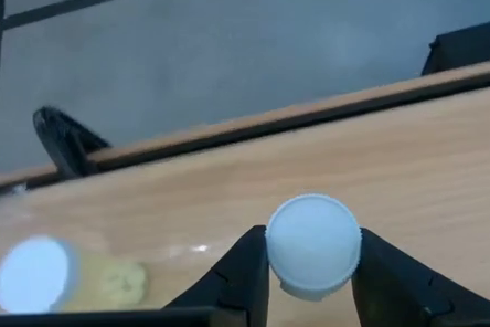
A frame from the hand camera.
Tell me: the yellowish bottle at pixel (62, 275) or the white-capped bottle at pixel (312, 242), which is nearer the camera?
=> the white-capped bottle
Would you say the white-capped bottle at pixel (312, 242) is wider than 0.05 m? Return a boolean.
=> false
